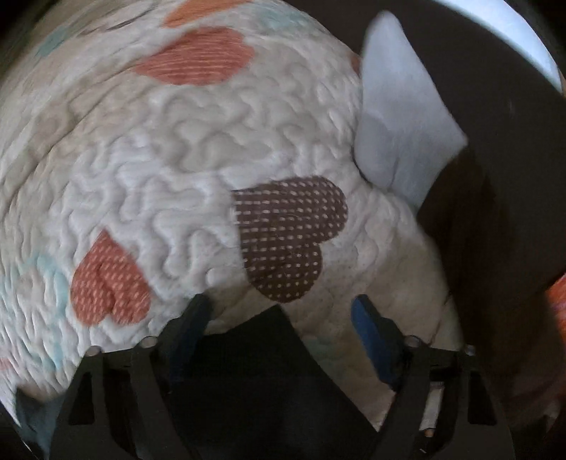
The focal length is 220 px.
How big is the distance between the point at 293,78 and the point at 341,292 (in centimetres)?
15.1

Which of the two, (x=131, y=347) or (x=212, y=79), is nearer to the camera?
(x=131, y=347)

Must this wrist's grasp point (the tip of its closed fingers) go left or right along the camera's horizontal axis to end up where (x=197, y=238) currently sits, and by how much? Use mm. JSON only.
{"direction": "left", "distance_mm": 45}

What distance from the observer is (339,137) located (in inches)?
5.40

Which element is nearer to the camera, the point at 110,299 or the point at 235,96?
the point at 110,299

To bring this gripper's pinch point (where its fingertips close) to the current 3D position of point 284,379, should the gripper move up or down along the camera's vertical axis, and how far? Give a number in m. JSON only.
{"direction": "down", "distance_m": 0.034}

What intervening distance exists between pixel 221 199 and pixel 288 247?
0.045 meters

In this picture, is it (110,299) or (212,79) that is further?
(212,79)

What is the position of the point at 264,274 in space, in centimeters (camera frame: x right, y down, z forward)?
(-0.9, 2.0, 11.5)

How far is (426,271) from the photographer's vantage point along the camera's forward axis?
0.447 ft

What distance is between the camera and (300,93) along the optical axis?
0.129 m

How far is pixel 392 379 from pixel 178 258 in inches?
4.50

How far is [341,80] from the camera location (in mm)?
143

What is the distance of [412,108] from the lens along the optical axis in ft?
0.404

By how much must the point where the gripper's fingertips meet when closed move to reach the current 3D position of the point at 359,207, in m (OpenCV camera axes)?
(0.050, -0.054, 0.003)

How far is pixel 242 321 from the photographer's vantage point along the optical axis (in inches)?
4.33

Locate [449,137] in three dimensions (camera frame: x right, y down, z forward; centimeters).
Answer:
(12.4, -7.4, 11.2)

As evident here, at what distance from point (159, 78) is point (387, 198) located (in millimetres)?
188

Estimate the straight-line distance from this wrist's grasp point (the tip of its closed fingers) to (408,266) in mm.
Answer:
91

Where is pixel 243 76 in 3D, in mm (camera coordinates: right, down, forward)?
(-27, -113, 119)

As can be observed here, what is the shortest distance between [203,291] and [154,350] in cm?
4.5

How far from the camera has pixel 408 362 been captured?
6.2 cm

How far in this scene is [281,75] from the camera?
125 mm

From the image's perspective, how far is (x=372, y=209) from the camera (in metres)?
0.136

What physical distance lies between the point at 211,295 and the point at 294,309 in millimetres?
46
